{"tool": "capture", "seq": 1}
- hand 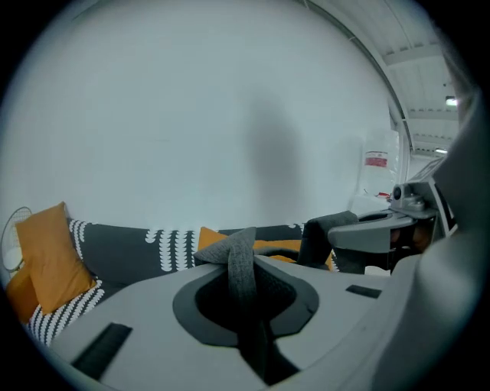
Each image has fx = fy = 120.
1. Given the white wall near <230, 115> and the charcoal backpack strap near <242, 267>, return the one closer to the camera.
the charcoal backpack strap
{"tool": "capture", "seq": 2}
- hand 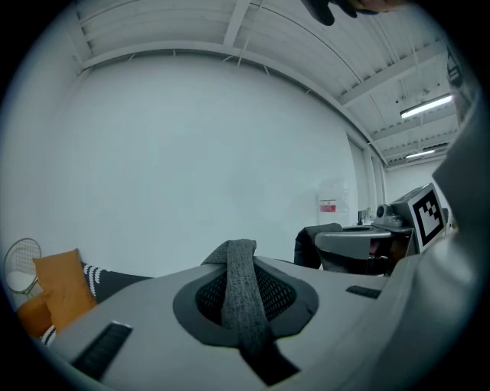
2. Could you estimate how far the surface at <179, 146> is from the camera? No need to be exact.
65cm
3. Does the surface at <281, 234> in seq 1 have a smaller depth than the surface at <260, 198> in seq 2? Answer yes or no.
yes
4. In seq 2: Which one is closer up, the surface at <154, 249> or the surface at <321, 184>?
the surface at <154, 249>
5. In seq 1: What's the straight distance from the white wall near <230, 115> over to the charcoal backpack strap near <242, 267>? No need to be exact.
49cm
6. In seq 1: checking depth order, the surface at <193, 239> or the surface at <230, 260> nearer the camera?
the surface at <230, 260>
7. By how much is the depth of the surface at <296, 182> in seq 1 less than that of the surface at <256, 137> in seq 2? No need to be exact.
30cm
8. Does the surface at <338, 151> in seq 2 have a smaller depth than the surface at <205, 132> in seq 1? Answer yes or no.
no
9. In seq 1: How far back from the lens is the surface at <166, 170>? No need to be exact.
39cm
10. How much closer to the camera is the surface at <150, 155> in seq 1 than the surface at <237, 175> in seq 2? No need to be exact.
41cm
